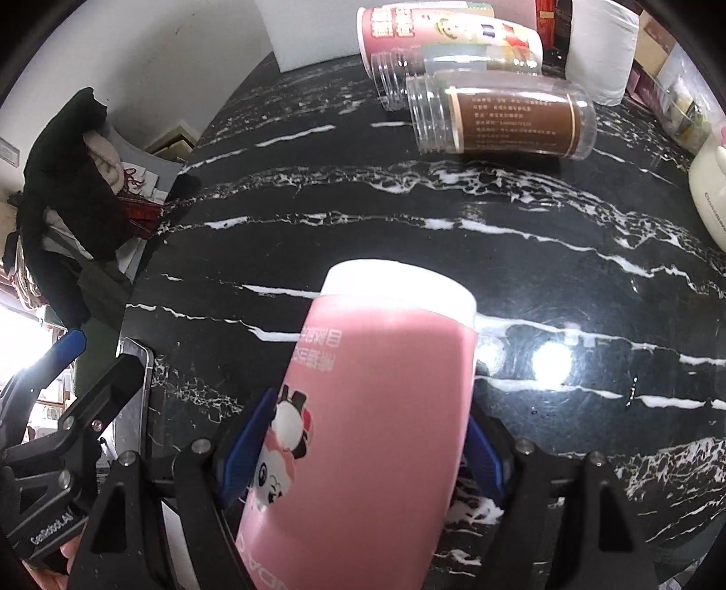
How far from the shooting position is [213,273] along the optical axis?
20.7 centimetres

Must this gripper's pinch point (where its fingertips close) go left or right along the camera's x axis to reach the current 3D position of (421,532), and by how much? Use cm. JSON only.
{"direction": "right", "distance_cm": 1.7}

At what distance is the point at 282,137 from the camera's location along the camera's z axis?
230 millimetres

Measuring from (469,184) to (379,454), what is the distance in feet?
0.54

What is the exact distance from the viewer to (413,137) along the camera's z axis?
182 millimetres

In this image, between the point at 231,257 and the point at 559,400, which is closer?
the point at 559,400

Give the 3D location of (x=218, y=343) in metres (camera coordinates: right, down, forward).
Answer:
(-0.105, 0.022, 0.187)

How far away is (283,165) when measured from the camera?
215 mm

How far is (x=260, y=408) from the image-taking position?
9.8cm

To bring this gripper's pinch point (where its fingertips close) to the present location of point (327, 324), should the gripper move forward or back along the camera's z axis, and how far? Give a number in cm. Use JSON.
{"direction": "back", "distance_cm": 4.2}

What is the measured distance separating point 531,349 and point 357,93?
275 mm

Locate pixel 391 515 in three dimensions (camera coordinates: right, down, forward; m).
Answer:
(0.008, 0.055, 0.062)

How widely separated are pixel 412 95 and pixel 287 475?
190mm

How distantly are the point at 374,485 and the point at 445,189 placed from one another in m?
0.17

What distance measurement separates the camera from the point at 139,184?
582 millimetres

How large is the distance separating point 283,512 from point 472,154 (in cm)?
22.1

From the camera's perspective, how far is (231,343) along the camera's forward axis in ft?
0.60

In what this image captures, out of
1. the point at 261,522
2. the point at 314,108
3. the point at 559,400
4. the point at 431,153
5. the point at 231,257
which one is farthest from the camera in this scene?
the point at 314,108

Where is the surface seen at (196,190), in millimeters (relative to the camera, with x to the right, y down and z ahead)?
(-188, -141, 255)

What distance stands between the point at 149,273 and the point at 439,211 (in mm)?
301

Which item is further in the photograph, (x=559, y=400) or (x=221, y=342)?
(x=221, y=342)

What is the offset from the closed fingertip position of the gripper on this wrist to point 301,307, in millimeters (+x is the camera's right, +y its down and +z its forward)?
(-38, -40, 42)

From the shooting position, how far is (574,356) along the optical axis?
116 mm

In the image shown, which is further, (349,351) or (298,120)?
(298,120)

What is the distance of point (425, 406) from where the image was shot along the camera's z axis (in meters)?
0.07

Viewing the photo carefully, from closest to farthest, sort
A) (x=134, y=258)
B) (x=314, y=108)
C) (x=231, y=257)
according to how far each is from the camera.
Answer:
(x=231, y=257), (x=314, y=108), (x=134, y=258)

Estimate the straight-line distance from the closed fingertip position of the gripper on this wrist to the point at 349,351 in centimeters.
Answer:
5.6
